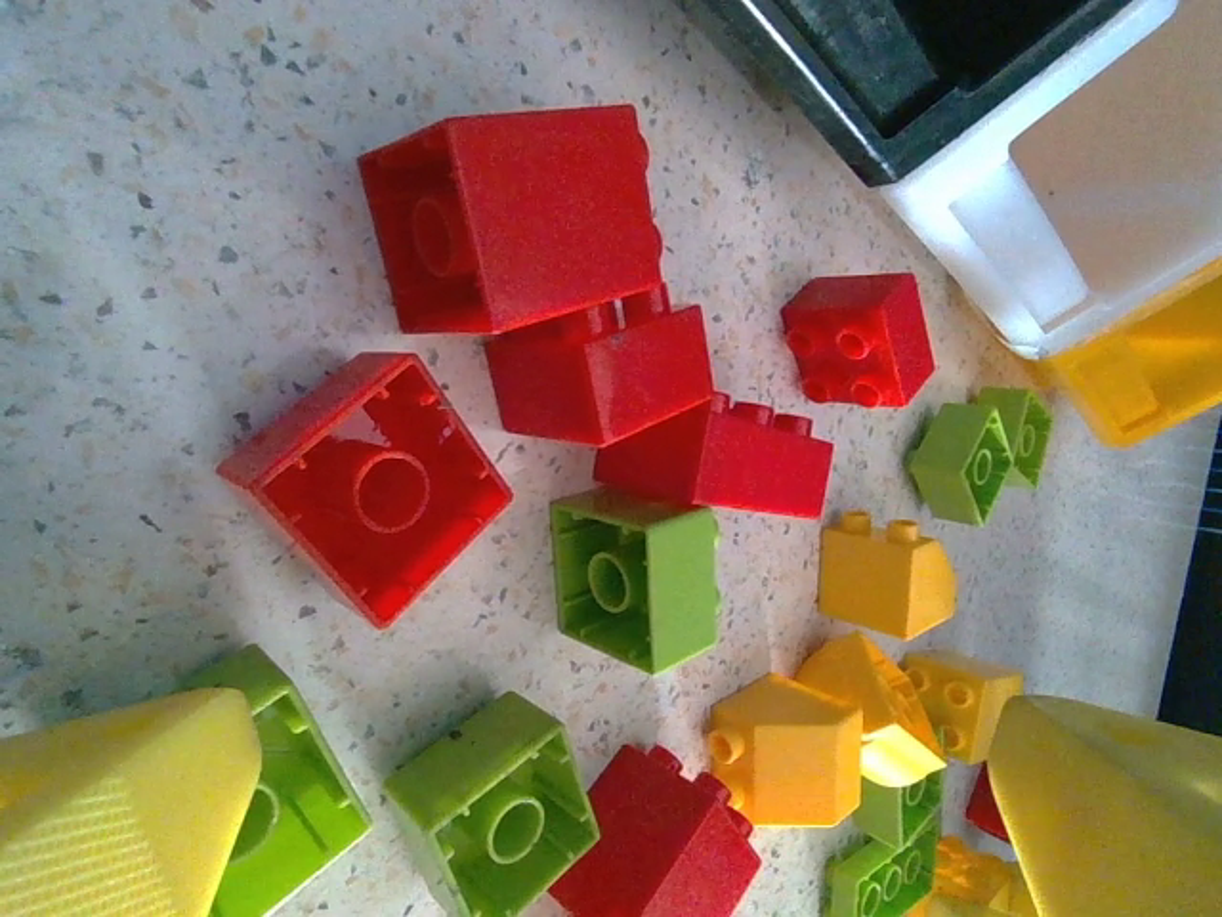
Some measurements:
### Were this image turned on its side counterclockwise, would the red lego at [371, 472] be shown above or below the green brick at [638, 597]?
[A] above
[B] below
B

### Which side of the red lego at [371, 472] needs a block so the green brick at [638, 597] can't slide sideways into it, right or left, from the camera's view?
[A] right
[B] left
A

